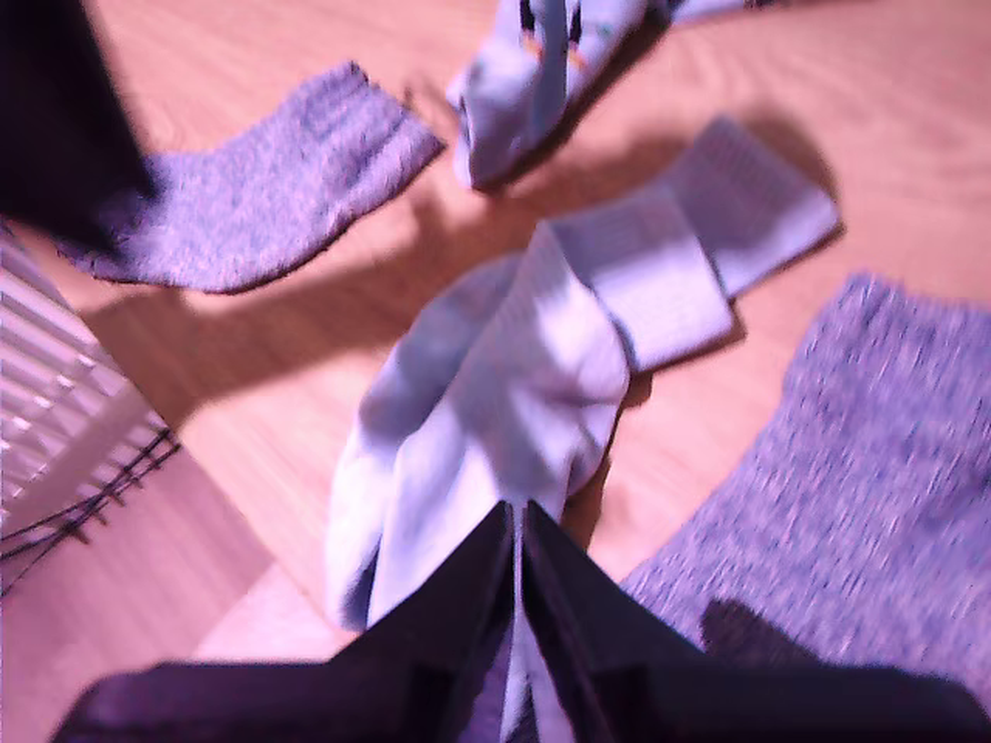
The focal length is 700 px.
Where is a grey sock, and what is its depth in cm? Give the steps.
Pixel: (245, 209)
Edge pixels: (96, 275), (415, 118)
Size in pixels = √((415 − 96)² + (275 − 118)²) = 356 px
Real size ≈ 18.7 cm
Distance = focal length × real size / size in pixels = 700 × 18.7 / 356 = 36.8 cm
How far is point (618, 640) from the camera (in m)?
0.082
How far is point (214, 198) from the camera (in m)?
0.368
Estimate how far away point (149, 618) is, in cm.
119.8
